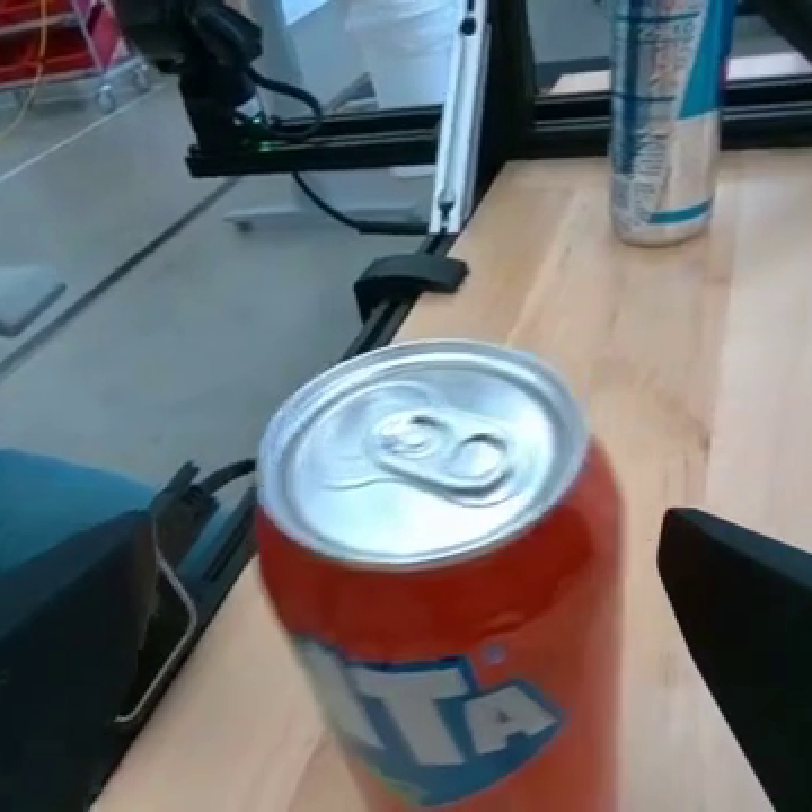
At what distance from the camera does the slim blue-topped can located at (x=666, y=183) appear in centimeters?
36.0
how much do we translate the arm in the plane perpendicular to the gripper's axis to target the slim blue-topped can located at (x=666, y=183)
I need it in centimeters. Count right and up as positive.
+14.7, +3.4
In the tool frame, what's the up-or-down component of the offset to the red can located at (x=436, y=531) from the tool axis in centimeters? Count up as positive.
+0.2
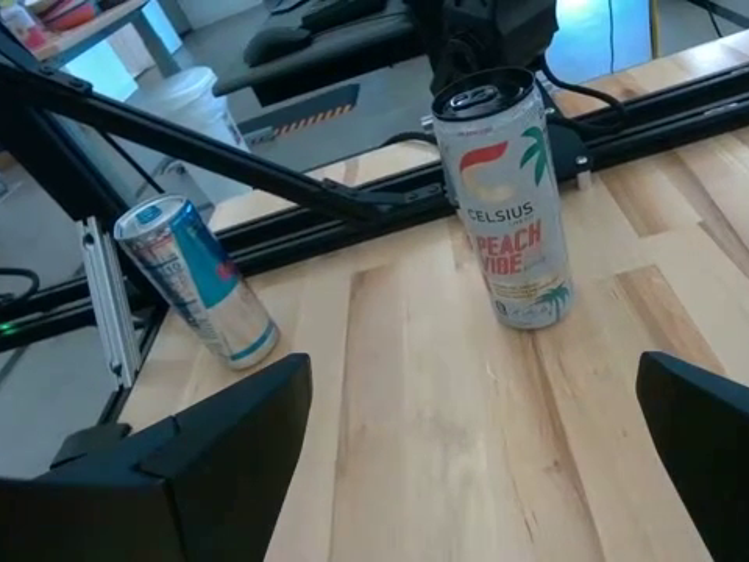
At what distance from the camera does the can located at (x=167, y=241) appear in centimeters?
32.4
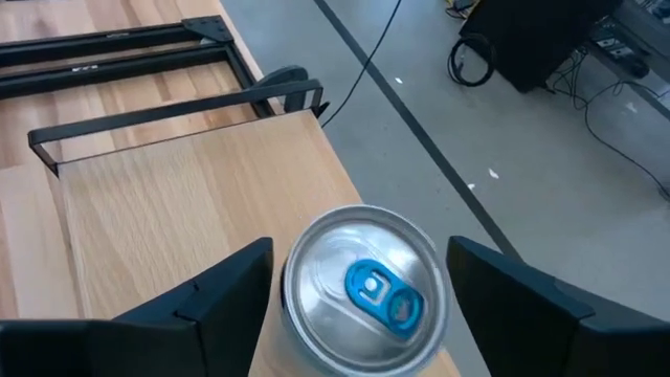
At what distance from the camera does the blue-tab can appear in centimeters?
10.0
